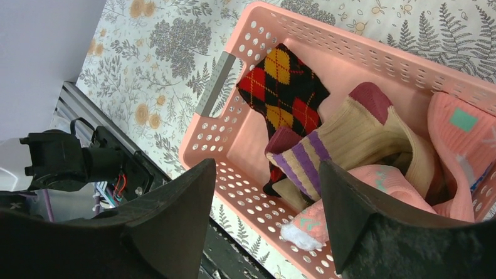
- Which gripper side, right or left, should face the pink sock @ (471, 136) for a sideways push, as the camera sees it?
- right
- If this photo were flipped vertically, top to bottom, would the argyle sock @ (283, 91) be on the right or left side of the pink sock @ (471, 136)?
- left
